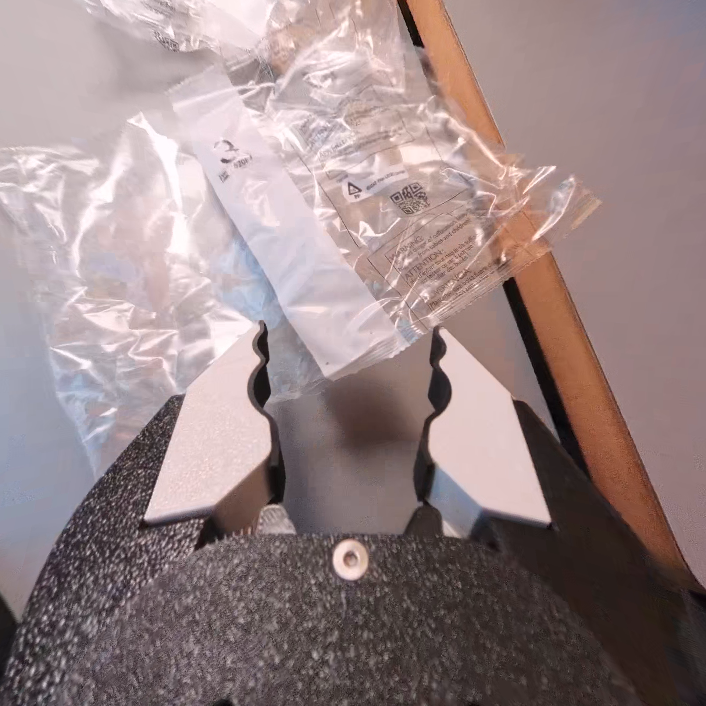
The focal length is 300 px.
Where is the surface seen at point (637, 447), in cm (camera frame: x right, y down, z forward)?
(13.8, 4.6, 14.4)

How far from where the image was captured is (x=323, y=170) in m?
0.173

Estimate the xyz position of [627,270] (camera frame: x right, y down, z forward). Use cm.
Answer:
(16.5, -5.0, 17.8)

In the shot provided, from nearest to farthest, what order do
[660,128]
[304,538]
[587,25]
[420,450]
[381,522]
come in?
[304,538], [420,450], [381,522], [660,128], [587,25]

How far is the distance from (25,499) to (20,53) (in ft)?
0.957

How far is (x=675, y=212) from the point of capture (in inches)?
7.93

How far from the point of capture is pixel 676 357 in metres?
0.164

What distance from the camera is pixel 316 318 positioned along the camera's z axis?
14.3 centimetres

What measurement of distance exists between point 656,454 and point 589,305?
8.0 cm

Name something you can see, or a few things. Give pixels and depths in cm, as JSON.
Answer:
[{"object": "brown cardboard strip", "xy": [560, 324], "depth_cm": 17.1}]

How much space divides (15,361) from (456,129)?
0.292 meters

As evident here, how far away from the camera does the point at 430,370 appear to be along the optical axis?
17.9 cm

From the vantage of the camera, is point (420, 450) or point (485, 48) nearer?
point (420, 450)

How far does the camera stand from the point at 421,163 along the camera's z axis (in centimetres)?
18.4

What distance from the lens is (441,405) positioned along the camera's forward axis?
0.335ft

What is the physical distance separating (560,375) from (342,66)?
26.3 centimetres

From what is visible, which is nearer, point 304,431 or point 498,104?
point 304,431

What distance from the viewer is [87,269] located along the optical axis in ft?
0.546
